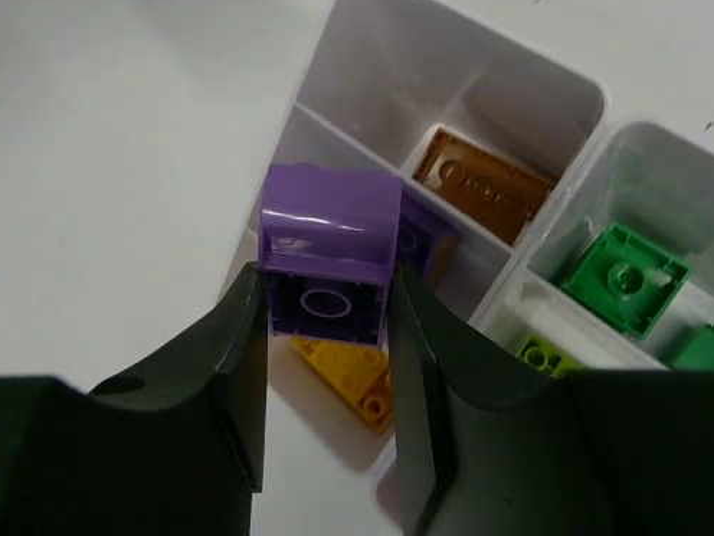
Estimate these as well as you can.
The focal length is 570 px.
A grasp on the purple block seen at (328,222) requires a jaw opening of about 1.2 in.
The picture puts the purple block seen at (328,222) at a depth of 5.0 in.
